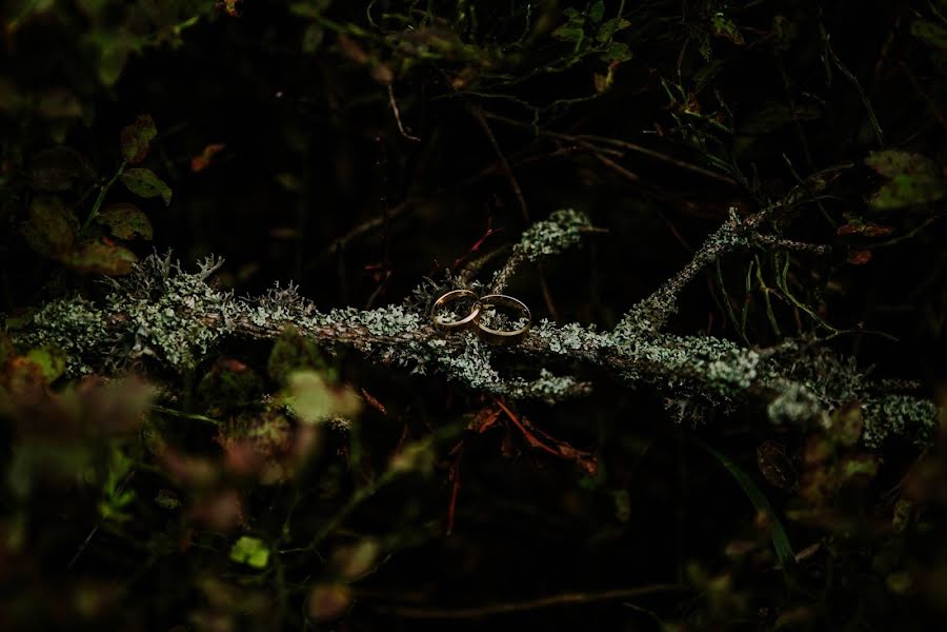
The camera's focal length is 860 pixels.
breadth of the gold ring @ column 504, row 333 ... 1.9 cm.
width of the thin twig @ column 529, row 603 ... 0.4 cm.
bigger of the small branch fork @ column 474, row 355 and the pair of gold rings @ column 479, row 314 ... The small branch fork.
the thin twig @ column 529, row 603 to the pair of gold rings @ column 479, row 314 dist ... 12.9 cm.
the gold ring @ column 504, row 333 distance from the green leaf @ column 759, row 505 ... 11.2 cm.
